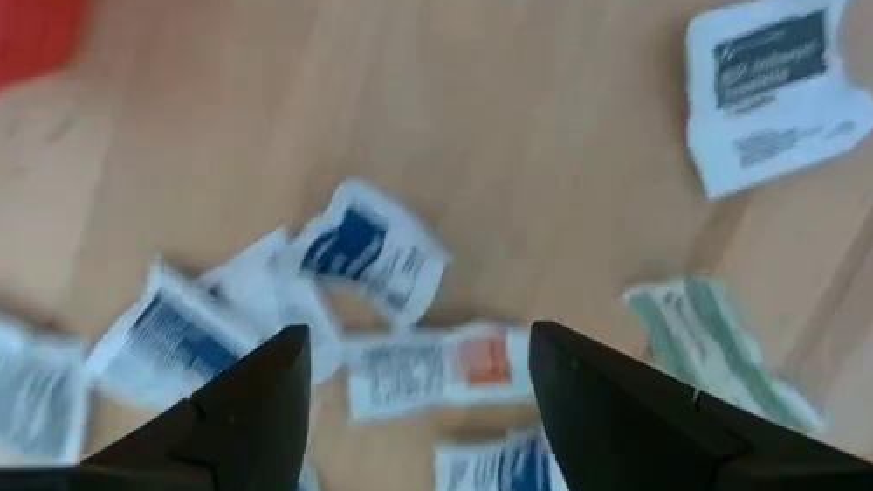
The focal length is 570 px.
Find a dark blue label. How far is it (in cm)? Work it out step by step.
Pixel: (346, 248)
Endpoints: (326, 276), (370, 216)
Size in the image = √((370 − 326)² + (276 − 216)²) = 74 px
Real size ≈ 2.4 cm
Distance from the camera = focal length × real size / size in the image = 570 × 2.4 / 74 = 18.5 cm
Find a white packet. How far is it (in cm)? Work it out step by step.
Pixel: (781, 112)
Endpoints: (752, 2), (800, 168)
Size in the image = √((800 − 752)² + (168 − 2)²) = 173 px
Real size ≈ 5.2 cm
Distance from the camera = focal length × real size / size in the image = 570 × 5.2 / 173 = 17.1 cm
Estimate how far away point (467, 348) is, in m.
0.185
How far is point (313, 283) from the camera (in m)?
0.181
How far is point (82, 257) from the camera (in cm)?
18.1
